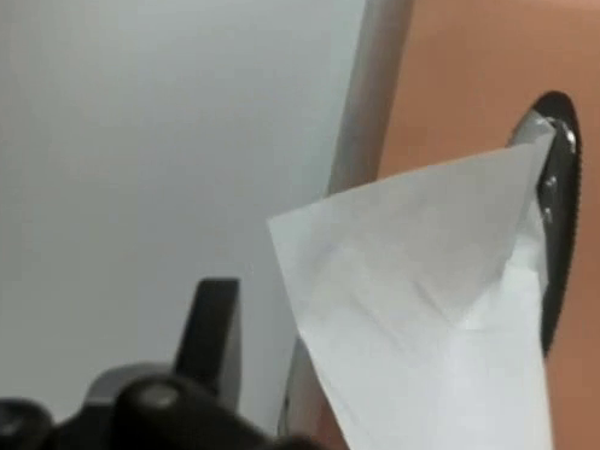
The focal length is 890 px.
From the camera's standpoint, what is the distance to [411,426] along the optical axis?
27.0 cm

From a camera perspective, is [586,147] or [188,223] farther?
[188,223]

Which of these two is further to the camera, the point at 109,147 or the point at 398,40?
the point at 109,147

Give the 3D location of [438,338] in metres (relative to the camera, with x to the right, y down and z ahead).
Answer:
(0.047, 0.038, 0.297)

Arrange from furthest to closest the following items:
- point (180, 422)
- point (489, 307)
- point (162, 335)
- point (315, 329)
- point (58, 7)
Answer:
point (162, 335) > point (58, 7) > point (489, 307) > point (315, 329) > point (180, 422)

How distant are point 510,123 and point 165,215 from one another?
0.191 meters

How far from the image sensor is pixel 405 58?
0.313m

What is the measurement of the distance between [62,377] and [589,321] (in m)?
0.263

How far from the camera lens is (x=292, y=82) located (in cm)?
43.4

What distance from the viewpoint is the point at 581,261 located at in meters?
0.329

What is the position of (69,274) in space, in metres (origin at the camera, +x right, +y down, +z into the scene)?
(-0.115, 0.025, 0.444)

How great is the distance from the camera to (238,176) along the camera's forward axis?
44.0cm

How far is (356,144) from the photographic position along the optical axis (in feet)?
1.233

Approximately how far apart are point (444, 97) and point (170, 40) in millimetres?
165

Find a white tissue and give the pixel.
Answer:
(431,298)

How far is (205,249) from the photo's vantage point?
1.463 feet

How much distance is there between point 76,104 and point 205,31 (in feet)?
0.234

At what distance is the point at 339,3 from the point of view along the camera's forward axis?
0.429 metres
